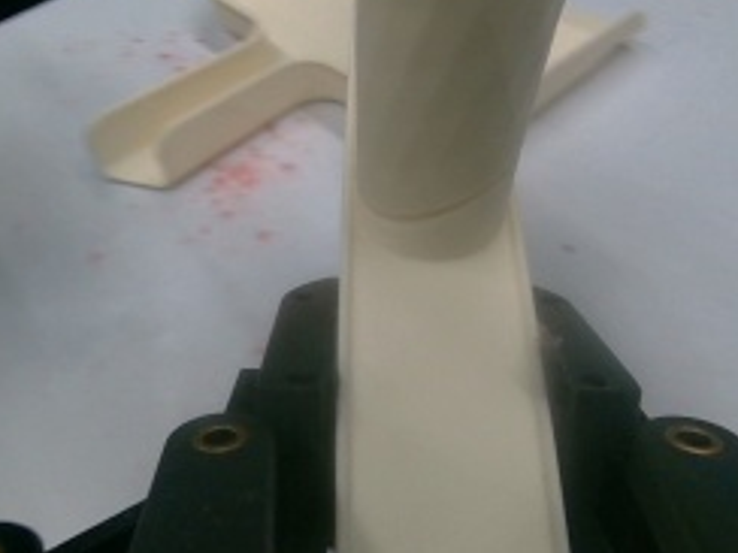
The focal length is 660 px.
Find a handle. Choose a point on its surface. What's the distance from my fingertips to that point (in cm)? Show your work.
Where the fingertips would meet: at (419, 355), depth ≈ 11.2 cm
Handle: at (170, 128), depth ≈ 22.6 cm
Forward = object depth - fingertip depth = 22.6 - 11.2 = 11.4 cm
Right of the fingertips ≈ -7.7 cm
Down from the fingertips ≈ -7.2 cm
Straight-line distance = √(forward² + right² + down²) = √(11.4² + (-7.7)² + (-7.2)²) = 15.5 cm
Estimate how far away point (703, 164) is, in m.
0.213
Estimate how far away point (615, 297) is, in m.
0.188
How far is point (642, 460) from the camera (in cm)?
6.9
